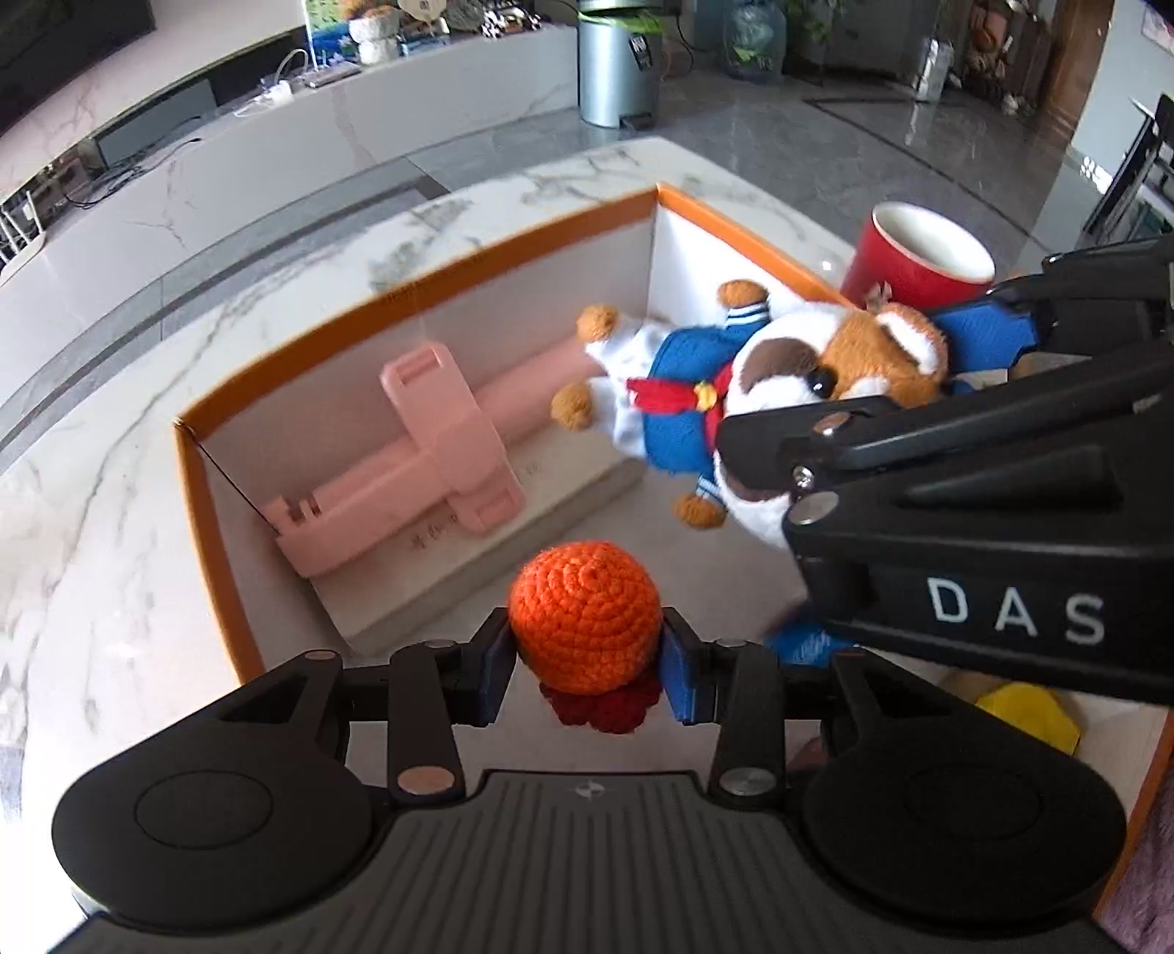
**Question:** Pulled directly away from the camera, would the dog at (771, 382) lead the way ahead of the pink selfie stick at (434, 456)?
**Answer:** No.

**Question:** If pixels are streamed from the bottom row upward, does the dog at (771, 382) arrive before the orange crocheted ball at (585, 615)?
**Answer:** No.

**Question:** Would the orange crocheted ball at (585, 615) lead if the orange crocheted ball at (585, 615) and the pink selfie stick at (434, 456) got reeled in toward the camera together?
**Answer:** Yes.

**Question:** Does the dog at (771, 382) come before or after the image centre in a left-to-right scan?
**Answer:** After.

